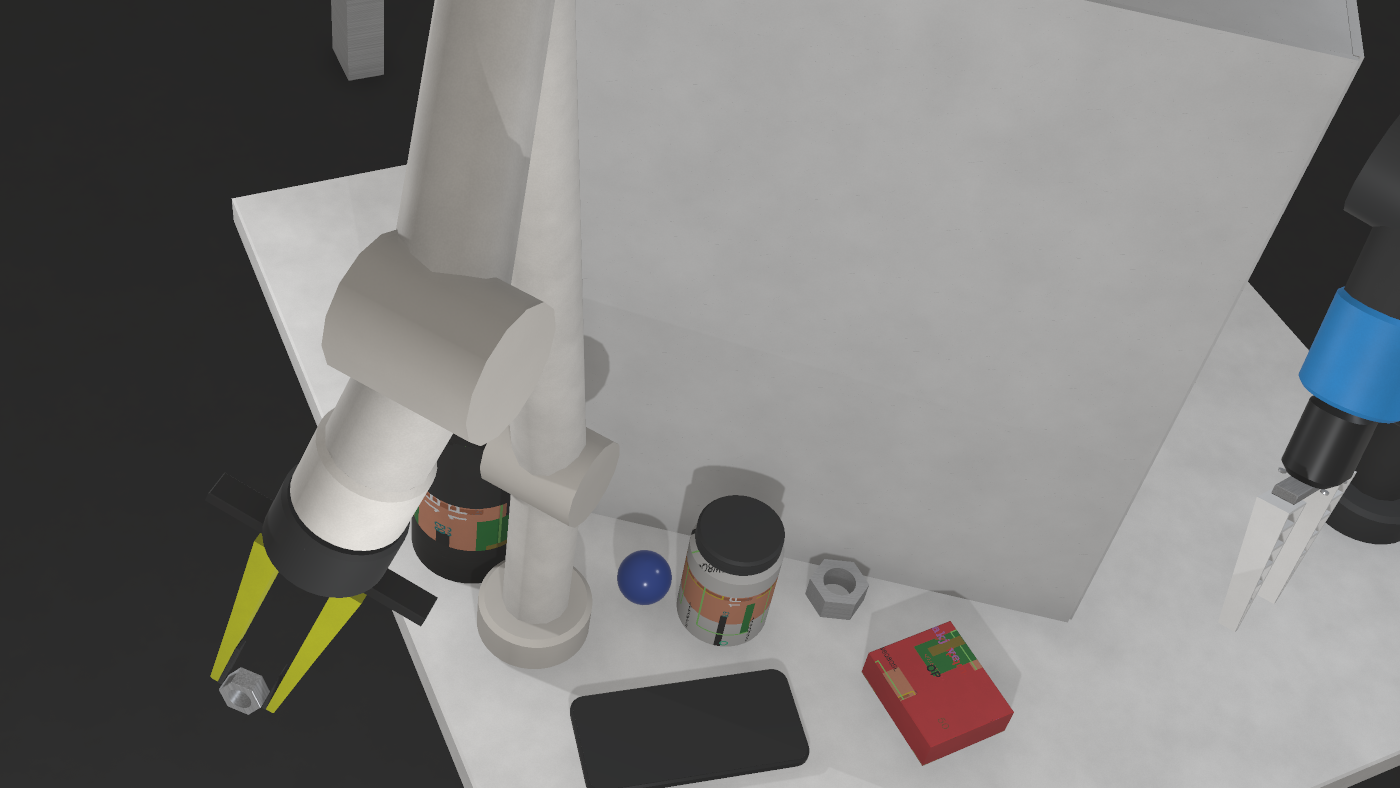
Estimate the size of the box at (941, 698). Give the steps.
Physical size ~ 8.7 cm
Edge pixels: (903, 639), (971, 744)
Size in the image = sqrt((971 - 903)**2 + (744 - 639)**2) = 125 px
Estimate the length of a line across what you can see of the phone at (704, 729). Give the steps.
Physical size ~ 15.7 cm
Edge pixels: (577, 748), (798, 716)
Size in the image = sqrt((798 - 577)**2 + (748 - 716)**2) = 223 px
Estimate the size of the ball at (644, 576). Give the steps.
Physical size ~ 3.8 cm
Edge pixels: (644, 550), (644, 604)
Size in the image = 604 - 550 = 54 px
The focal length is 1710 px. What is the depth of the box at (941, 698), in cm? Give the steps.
Depth = focal length * physical size / size in the image = 1710 * 8.7 / 125 = 119.0 cm
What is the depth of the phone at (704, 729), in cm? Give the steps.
Depth = focal length * physical size / size in the image = 1710 * 15.7 / 223 = 120.4 cm
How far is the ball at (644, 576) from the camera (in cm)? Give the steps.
Depth = focal length * physical size / size in the image = 1710 * 3.8 / 54 = 120.3 cm
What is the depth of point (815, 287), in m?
1.087
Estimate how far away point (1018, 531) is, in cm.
122.3
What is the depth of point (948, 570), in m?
1.269
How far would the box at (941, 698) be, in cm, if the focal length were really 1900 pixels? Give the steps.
Depth = focal length * physical size / size in the image = 1900 * 8.7 / 125 = 132.2 cm
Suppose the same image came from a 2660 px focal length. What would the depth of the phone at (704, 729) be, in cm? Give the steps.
Depth = focal length * physical size / size in the image = 2660 * 15.7 / 223 = 187.3 cm
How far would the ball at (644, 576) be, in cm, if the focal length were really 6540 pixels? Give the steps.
Depth = focal length * physical size / size in the image = 6540 * 3.8 / 54 = 460.2 cm
